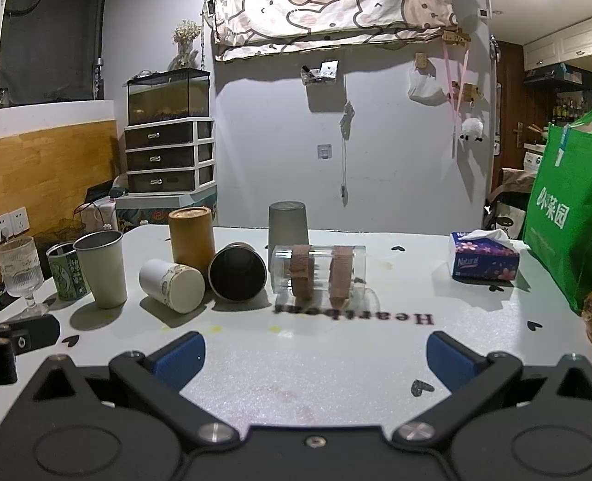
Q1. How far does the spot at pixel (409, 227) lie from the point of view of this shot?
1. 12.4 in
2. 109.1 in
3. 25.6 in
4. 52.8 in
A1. 4. 52.8 in

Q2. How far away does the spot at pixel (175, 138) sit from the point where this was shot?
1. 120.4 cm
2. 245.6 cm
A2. 1. 120.4 cm

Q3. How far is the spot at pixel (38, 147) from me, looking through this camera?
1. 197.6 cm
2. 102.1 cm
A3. 2. 102.1 cm

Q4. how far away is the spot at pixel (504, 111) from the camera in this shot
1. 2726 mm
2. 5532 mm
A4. 1. 2726 mm

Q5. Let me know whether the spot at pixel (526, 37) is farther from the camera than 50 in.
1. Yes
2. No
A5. 1. Yes

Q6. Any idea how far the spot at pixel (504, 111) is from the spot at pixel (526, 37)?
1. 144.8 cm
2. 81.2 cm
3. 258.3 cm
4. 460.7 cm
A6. 2. 81.2 cm

